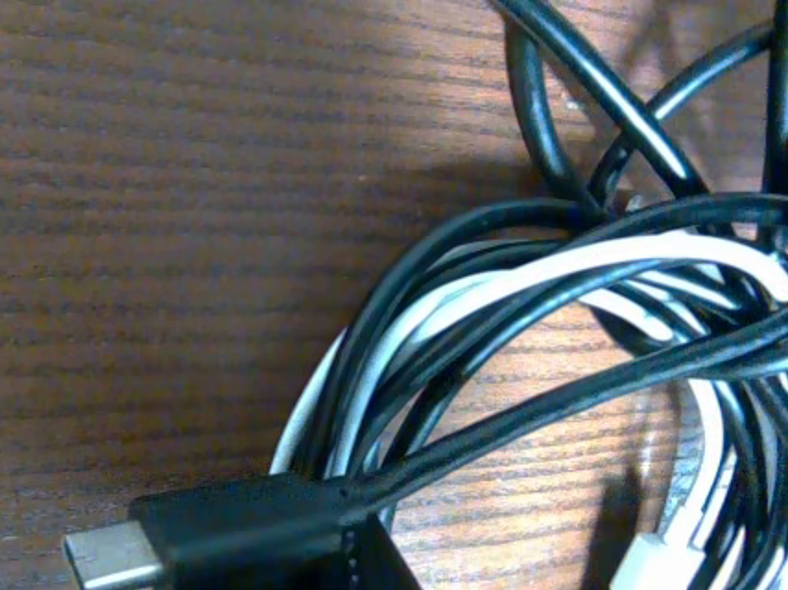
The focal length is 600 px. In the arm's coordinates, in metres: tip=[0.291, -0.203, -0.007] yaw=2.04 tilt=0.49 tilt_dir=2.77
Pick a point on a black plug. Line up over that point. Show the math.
Black plug: at (181, 535)
Going straight down, the gripper lands at: (288, 529)
Gap right in the picture ≈ -0.022 m
Gap up in the picture ≈ 0.014 m
Picture right, in the arm's axes = (cos(yaw), sin(yaw)) = (cos(2.04), sin(2.04)) = (-0.452, 0.892)
Picture up, in the arm's axes = (-sin(yaw), cos(yaw)) = (-0.892, -0.452)
Move = gap right × picture right + gap up × picture up = -0.022 × (-0.452, 0.892) + 0.014 × (-0.892, -0.452) = (-0.003, -0.026) m
New position = tip + move = (0.291, -0.203) + (-0.003, -0.026) = (0.288, -0.229) m
Length of the move = √((-0.003)² + (-0.026)²) = 0.026 m
Already lined up (within 0.02 m)? 0.026 ≥ 0.02, so no
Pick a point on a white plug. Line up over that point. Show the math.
White plug: at (644, 589)
Going straight down, the gripper lands at: (288, 529)
Gap right in the picture ≈ 0.070 m
Gap up in the picture ≈ -0.019 m
Picture right, in the arm's axes = (cos(yaw), sin(yaw)) = (cos(2.04), sin(2.04)) = (-0.452, 0.892)
Picture up, in the arm's axes = (-sin(yaw), cos(yaw)) = (-0.892, -0.452)
Move = gap right × picture right + gap up × picture up = 0.070 × (-0.452, 0.892) + (-0.019) × (-0.892, -0.452) = (-0.015, 0.071) m
New position = tip + move = (0.291, -0.203) + (-0.015, 0.071) = (0.276, -0.132) m
Length of the move = √((-0.015)² + 0.071²) = 0.073 m
Already lined up (within 0.02 m)? 0.073 ≥ 0.02, so no
